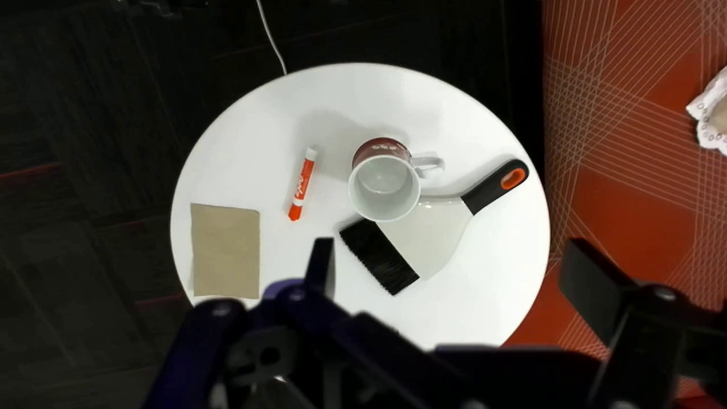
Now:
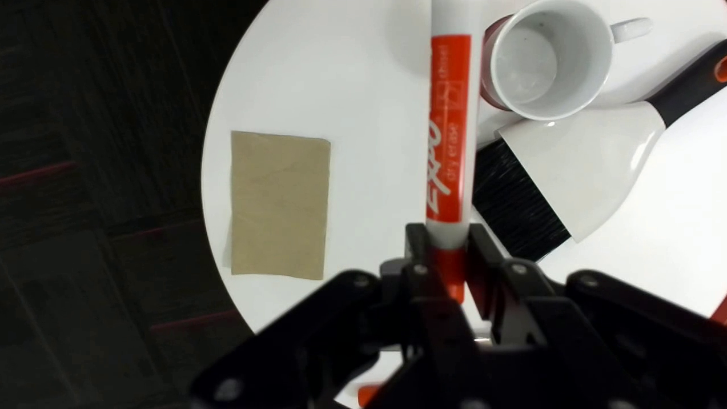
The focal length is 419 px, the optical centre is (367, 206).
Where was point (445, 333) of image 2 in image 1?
on the gripper
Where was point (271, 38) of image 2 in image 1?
[216, 149]
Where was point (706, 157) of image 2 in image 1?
[510, 226]
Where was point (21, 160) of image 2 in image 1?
[13, 161]
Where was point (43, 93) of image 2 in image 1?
[31, 104]
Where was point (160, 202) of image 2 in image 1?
[139, 199]
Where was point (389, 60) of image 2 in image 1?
[297, 163]
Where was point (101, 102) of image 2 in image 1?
[84, 113]
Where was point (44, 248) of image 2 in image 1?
[37, 235]
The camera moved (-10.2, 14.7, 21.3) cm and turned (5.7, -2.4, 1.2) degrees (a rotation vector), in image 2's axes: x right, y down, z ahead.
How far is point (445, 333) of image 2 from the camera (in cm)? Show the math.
Match in image 1: it moves with the camera, so can't triangulate
Depth: about 9.2 cm
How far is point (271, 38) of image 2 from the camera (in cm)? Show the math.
Match in image 1: (216, 149)
Lens distortion: small
Corrected for the turn = (216, 149) rotated by (-5.7, 2.4, -1.2) degrees = (236, 194)
Parallax in y = 194 - 38 = 156 px
Pixels from centre = 194 - 206 = -12 px
Depth = (focal length * move down - pixels from centre * move ahead) / parallax = (419 * 14.7 - (-12) * 21.3) / 156 = (6159.3 - (-255.6)) / 156 = 6414.9 / 156 = 41.1 cm
